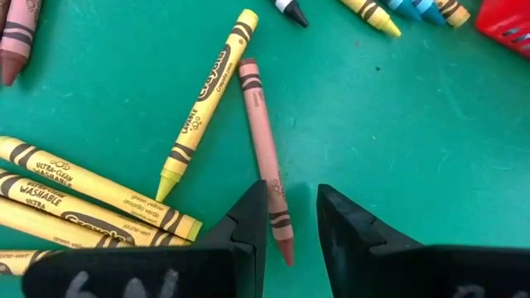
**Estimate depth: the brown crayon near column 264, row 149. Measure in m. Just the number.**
0.116

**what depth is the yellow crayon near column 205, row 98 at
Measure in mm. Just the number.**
112

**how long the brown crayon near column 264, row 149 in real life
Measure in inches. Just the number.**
3.6

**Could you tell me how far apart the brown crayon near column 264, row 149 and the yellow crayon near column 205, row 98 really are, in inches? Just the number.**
1.3

